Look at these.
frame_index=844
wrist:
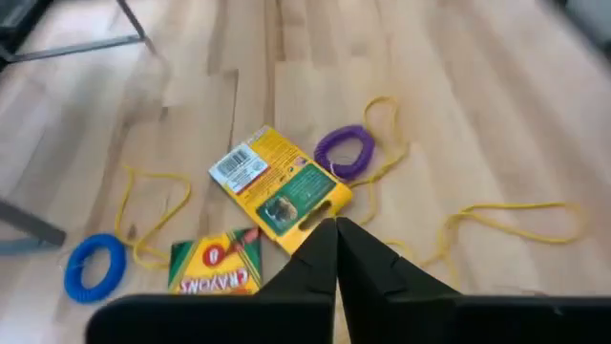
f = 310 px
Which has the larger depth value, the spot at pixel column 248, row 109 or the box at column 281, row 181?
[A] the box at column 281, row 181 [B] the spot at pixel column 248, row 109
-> B
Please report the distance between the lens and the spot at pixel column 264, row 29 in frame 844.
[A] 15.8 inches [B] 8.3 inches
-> A
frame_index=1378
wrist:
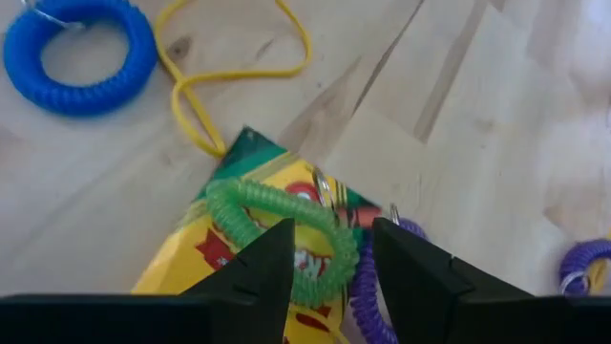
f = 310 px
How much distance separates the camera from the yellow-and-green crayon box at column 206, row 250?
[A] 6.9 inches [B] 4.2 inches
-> B
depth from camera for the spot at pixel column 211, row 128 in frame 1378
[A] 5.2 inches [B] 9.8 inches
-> A
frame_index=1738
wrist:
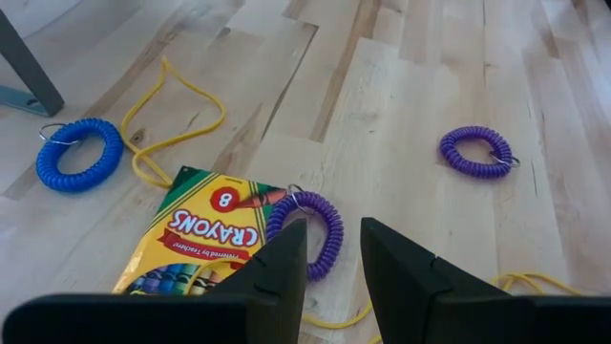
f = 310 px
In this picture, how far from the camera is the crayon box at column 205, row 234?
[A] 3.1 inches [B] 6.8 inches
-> B
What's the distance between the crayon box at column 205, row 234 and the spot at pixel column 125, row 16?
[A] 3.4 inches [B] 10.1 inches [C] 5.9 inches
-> B
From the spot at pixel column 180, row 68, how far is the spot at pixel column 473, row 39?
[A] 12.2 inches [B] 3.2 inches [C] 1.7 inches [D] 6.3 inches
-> A
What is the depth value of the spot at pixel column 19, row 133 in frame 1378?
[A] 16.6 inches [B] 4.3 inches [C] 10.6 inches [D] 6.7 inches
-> B
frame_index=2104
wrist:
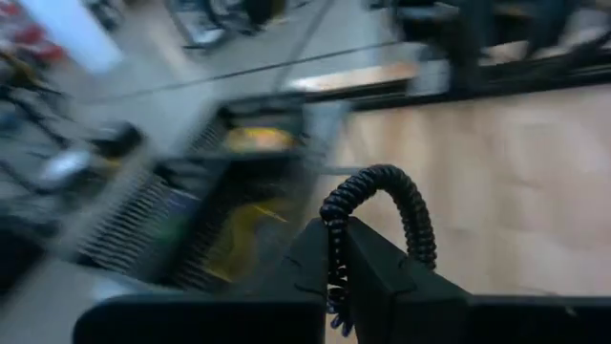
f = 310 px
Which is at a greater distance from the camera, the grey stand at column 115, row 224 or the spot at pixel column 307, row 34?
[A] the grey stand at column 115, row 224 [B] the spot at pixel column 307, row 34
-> B
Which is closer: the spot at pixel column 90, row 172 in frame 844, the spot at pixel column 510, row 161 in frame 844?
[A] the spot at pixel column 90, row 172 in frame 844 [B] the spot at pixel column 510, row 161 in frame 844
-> B
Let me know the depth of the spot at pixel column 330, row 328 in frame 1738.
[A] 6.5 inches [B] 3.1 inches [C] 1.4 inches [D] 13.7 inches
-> A
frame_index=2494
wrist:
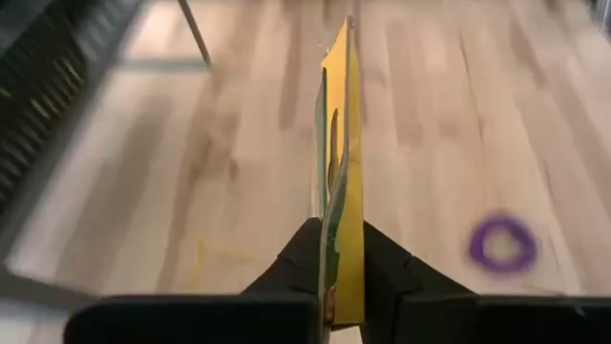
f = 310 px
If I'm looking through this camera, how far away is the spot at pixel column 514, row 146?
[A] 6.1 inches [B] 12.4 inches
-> B
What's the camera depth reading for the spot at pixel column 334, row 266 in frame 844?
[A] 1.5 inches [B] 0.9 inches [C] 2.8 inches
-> C
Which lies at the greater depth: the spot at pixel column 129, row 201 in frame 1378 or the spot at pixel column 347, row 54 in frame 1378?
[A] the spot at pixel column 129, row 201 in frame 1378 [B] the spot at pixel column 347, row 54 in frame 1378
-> B
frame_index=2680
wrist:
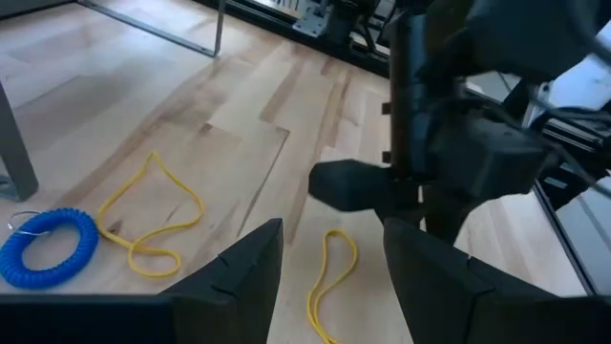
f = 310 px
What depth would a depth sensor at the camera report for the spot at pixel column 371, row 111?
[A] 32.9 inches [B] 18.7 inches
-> B
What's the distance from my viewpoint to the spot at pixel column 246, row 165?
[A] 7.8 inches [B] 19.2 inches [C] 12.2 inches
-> C
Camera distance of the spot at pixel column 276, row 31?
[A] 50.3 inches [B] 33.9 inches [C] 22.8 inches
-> C
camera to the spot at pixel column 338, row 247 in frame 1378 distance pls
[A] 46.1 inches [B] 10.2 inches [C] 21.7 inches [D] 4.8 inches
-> D
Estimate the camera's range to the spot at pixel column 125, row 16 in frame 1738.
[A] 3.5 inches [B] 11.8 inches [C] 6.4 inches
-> B
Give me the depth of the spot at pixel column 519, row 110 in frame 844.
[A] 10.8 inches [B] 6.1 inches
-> A
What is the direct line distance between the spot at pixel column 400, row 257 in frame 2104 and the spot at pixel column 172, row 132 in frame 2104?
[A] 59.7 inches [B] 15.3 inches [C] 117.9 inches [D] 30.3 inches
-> C
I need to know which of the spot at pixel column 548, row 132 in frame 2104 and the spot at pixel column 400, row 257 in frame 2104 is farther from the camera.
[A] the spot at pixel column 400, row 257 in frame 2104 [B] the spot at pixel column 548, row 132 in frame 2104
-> B
